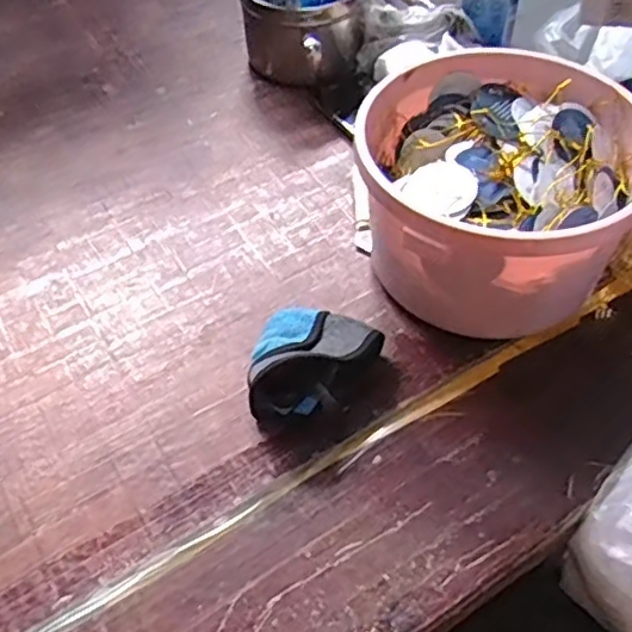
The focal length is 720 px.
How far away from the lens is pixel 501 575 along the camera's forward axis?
1.500 ft

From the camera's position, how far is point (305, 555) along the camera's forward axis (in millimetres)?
470

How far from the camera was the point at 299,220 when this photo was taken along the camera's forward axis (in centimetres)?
66.4

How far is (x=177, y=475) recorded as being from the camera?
51.3 centimetres

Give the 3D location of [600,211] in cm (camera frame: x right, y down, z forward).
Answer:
(20.4, -7.5, 49.7)

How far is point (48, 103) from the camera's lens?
0.803 m

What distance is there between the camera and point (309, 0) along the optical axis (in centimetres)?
73.4

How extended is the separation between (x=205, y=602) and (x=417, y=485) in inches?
6.13

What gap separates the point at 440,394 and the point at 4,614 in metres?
0.318

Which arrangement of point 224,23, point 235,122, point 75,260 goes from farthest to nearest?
1. point 224,23
2. point 235,122
3. point 75,260

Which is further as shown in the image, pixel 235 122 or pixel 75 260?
pixel 235 122

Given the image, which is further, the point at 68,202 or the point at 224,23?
the point at 224,23

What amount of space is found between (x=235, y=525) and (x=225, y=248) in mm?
258

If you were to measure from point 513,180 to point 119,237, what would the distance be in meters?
0.352

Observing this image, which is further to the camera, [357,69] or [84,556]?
[357,69]

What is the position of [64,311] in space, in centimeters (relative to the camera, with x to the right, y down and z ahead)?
(-20.5, -0.4, 61.0)

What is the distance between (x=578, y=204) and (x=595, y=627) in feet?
1.052

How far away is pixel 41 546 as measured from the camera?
0.486 m

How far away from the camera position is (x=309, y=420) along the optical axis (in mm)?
528

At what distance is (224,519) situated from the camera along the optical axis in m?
0.488

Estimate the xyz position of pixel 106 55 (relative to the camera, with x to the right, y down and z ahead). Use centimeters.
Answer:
(-24.4, -30.7, 85.9)

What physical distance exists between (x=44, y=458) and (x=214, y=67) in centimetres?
50.4

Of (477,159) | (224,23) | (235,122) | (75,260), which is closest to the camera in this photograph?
(477,159)
